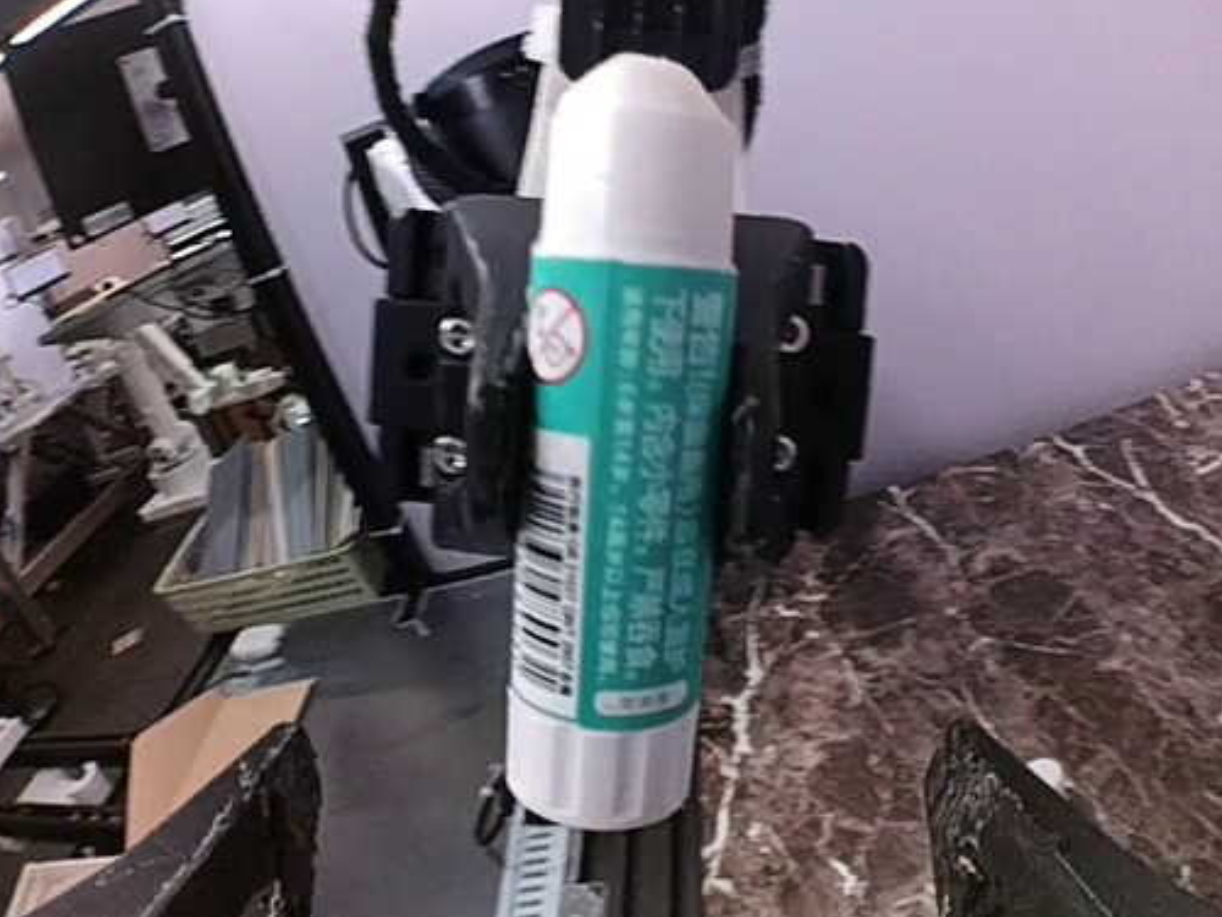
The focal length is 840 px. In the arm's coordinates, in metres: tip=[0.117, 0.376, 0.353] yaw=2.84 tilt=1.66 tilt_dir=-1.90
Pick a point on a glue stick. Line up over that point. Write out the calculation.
Glue stick: at (634, 250)
Spot straight below the gripper: (623, 774)
Gap right in the picture ≈ 0.019 m
Gap up in the picture ≈ 0.012 m
Picture right, in the arm's axes = (cos(yaw), sin(yaw)) = (cos(2.84), sin(2.84)) = (-0.955, 0.297)
Picture up, in the arm's axes = (-sin(yaw), cos(yaw)) = (-0.297, -0.955)
Move = gap right * picture right + gap up * picture up = 0.019 * (-0.955, 0.297) + 0.012 * (-0.297, -0.955) = (-0.022, -0.006) m
New position = tip + move = (0.117, 0.376) + (-0.022, -0.006) = (0.095, 0.370) m
Distance to move = sqrt((-0.022)^2 + (-0.006)^2) = 0.023 m
Lined up before the move (within 0.02 m)? 0.023 >= 0.02, so no
